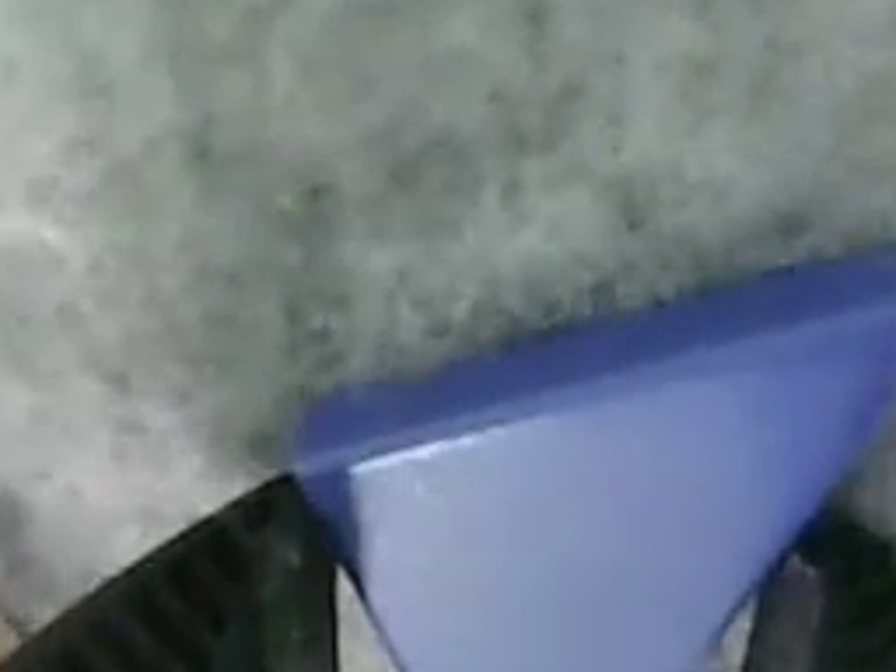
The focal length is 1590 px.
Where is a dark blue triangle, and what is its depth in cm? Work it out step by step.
Position in the image: (600, 488)
Edges: (463, 362), (762, 588)
Apparent size = √((762 − 463)² + (588 − 362)²) = 375 px
Real size ≈ 2.6 cm
Distance from the camera = focal length × real size / apparent size = 1590 × 2.6 / 375 = 11.0 cm
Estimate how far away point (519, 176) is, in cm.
10.7
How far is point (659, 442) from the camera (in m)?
0.106
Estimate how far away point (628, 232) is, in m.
0.109
